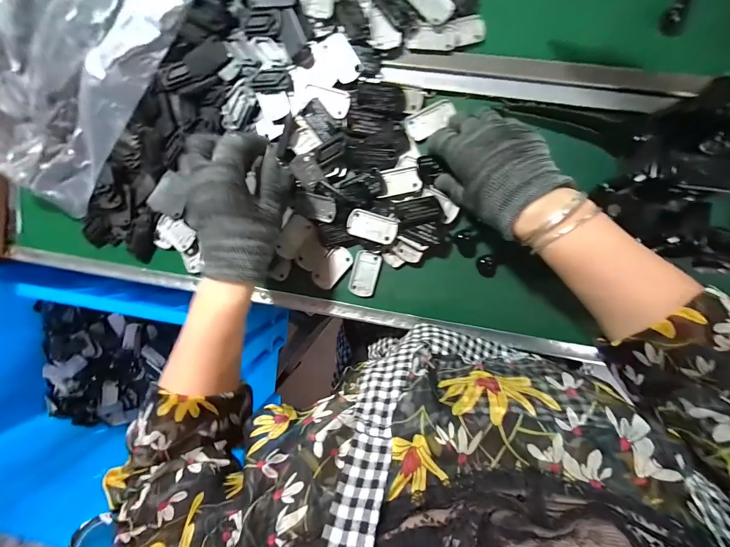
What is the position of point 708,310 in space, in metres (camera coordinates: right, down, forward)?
(0.238, 0.026, 0.213)

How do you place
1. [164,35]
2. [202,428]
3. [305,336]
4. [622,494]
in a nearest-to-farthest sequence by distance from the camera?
[622,494] → [202,428] → [164,35] → [305,336]

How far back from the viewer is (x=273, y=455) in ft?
0.684

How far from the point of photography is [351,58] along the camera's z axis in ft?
1.088

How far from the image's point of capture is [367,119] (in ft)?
1.127

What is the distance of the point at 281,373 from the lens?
1.039m

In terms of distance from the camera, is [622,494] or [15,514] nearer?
[622,494]

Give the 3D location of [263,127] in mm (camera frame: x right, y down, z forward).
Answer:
(-117, -168, 353)

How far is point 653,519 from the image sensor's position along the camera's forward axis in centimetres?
15.3

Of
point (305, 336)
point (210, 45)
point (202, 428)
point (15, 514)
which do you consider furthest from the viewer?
point (305, 336)

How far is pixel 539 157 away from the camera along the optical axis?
9.82 inches

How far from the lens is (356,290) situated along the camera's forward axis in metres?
0.357

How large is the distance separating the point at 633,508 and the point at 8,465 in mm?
924

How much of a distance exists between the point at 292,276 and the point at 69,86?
11.57 inches

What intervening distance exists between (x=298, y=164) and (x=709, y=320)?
14.40 inches

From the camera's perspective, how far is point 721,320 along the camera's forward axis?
0.692ft

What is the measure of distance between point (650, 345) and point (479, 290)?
163mm

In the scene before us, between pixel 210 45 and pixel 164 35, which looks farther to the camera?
pixel 210 45

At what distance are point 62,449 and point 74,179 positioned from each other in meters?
0.606

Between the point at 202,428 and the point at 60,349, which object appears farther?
the point at 60,349

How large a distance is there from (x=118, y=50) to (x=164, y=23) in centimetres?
5.3

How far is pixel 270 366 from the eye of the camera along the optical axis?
65.3cm

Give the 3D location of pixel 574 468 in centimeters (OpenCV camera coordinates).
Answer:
(12.0, 11.2, 17.5)
